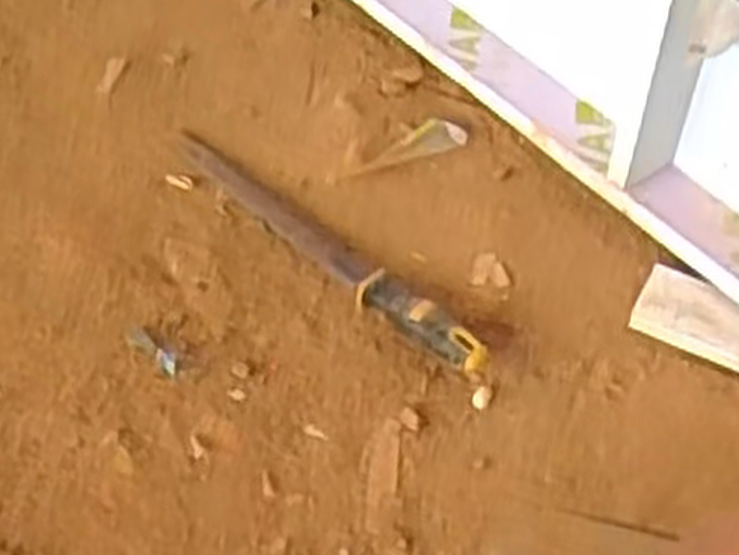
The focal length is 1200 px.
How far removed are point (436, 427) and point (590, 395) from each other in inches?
4.84

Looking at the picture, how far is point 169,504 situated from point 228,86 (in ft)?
1.420

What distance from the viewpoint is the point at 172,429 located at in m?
0.828

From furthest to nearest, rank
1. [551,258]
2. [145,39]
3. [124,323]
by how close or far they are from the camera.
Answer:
[145,39], [551,258], [124,323]

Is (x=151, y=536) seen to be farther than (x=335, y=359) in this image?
No

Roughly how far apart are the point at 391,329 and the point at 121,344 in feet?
0.660

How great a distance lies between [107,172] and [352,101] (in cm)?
22.9

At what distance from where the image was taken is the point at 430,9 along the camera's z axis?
3.600 feet

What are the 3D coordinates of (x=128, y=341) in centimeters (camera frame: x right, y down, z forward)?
(-17.4, 4.6, 86.6)

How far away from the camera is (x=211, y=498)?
0.801 metres

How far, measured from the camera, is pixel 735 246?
0.951 m

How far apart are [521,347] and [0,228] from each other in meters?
0.417

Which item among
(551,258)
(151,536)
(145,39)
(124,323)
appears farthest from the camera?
(145,39)

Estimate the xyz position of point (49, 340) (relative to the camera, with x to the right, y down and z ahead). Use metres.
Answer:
(-0.232, 0.045, 0.865)

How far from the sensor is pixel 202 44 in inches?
43.92

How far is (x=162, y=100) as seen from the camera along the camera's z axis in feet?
3.503

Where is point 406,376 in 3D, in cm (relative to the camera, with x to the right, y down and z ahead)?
(2.7, 7.2, 88.5)

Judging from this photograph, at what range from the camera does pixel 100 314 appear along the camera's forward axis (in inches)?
34.74

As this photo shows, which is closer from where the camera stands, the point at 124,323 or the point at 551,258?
the point at 124,323

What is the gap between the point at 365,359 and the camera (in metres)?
0.897

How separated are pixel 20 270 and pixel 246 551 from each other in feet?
0.951

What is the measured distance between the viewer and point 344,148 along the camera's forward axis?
1036 millimetres

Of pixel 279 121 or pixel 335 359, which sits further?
pixel 279 121
